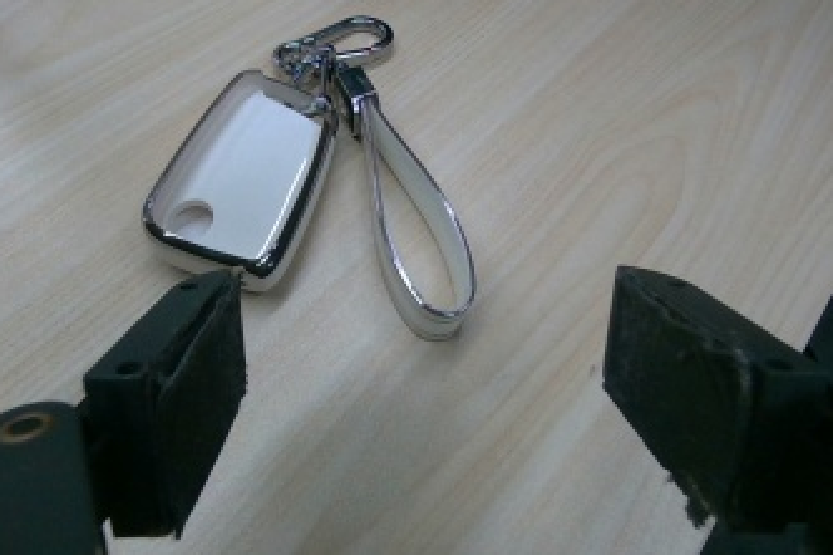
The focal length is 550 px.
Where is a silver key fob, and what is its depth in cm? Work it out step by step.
Position in the image: (229, 202)
Edge pixels: (180, 148), (310, 213)
Apparent size = √((310 − 180)² + (213 − 148)²) = 145 px
Physical size ≈ 4.1 cm
Distance = focal length × physical size ÷ apparent size = 550 × 4.1 ÷ 145 = 15.6 cm
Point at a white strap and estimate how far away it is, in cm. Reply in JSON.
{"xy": [432, 320], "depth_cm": 13.8}
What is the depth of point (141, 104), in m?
0.18
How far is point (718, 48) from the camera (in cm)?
21.3
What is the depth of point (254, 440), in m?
0.13
